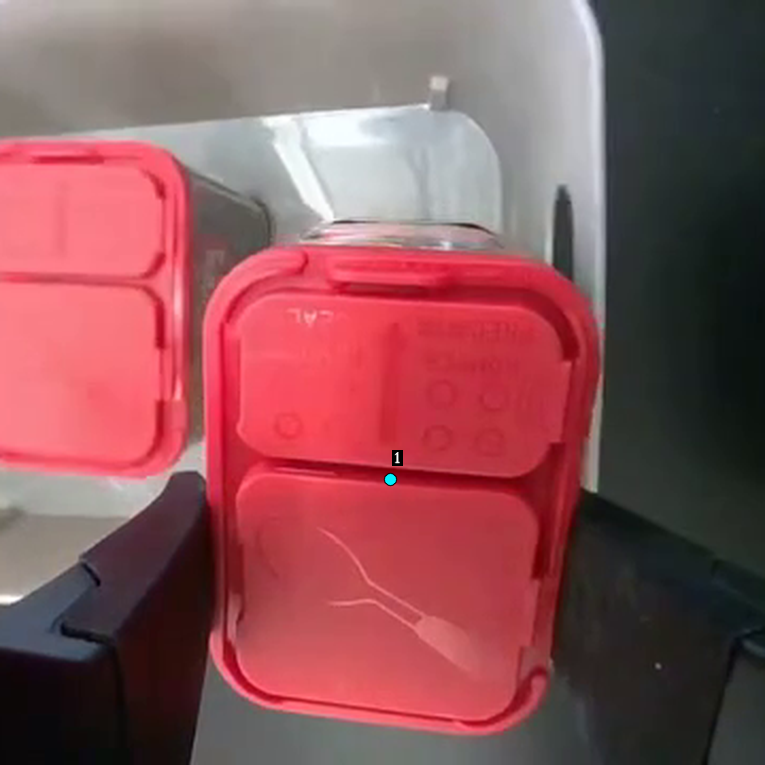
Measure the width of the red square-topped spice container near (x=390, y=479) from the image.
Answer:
Roughly 4.6 centimeters.
